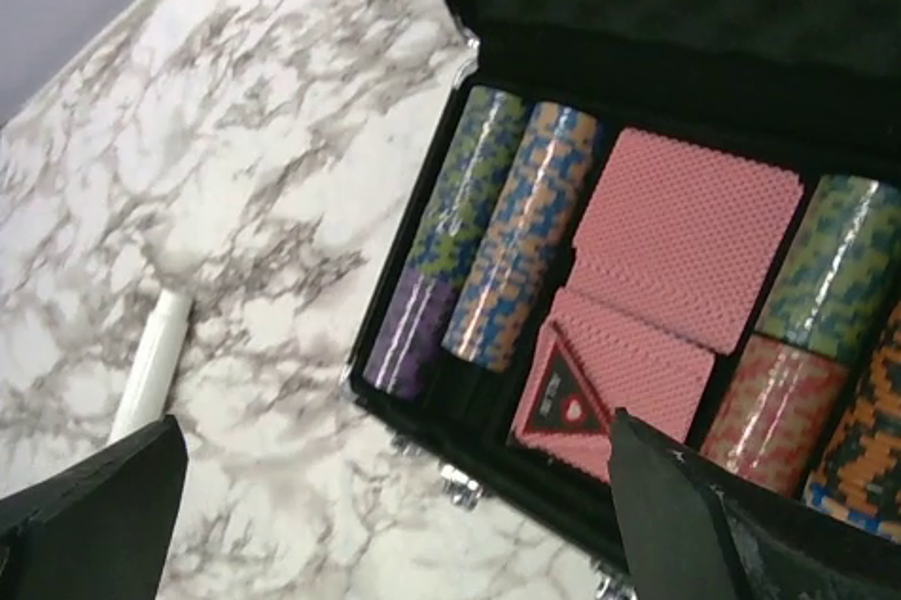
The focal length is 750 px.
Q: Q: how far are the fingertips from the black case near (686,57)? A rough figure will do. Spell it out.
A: Twenty-seven centimetres
